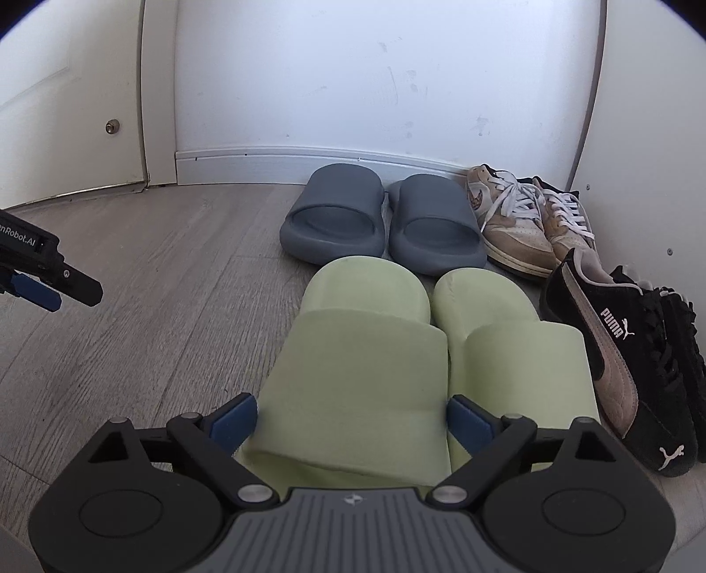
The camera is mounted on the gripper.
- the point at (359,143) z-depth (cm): 50.3
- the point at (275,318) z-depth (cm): 27.9
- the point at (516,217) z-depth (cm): 39.2
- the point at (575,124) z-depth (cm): 45.2
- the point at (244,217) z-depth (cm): 42.5
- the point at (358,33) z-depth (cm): 37.4
